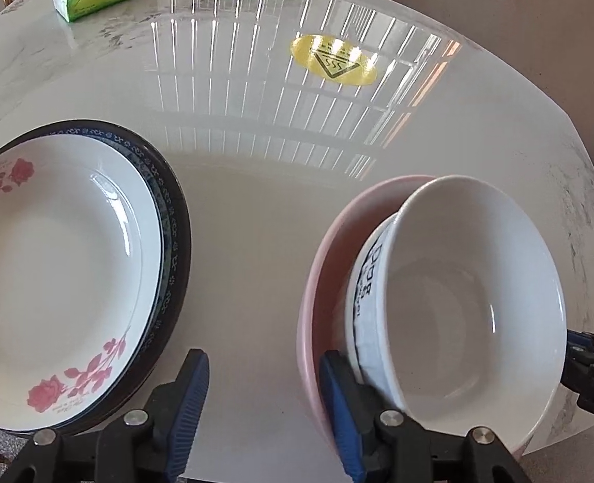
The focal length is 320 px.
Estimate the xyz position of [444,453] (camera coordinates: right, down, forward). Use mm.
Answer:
(42, 56, 65)

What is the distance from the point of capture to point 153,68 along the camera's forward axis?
0.242 metres

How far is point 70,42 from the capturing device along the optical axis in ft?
0.795

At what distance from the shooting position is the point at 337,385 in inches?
3.60

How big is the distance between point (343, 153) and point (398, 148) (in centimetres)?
6.0

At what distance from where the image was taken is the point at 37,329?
13.0 centimetres

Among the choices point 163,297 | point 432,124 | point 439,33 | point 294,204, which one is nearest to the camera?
point 163,297

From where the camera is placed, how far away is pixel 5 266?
0.443ft

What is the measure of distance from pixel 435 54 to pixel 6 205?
0.543 meters

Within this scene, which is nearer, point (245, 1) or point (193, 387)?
point (193, 387)

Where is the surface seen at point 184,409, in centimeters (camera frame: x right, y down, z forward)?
(-3.2, 4.8, 7.8)

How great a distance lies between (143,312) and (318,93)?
0.238 meters

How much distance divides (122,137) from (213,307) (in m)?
0.122

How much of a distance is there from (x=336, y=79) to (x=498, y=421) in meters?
0.308

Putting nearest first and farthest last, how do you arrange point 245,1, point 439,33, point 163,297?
point 163,297 < point 245,1 < point 439,33

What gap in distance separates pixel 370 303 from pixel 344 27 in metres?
0.398

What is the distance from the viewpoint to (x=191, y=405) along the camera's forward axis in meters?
0.084

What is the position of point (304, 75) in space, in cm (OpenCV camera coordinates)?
(1.1, -16.1, 27.8)

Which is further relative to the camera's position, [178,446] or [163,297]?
[163,297]

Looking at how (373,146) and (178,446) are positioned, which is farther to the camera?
(373,146)

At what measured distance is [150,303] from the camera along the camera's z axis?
0.127m

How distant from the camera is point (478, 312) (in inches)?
6.34

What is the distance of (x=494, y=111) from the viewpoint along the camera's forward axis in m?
0.371
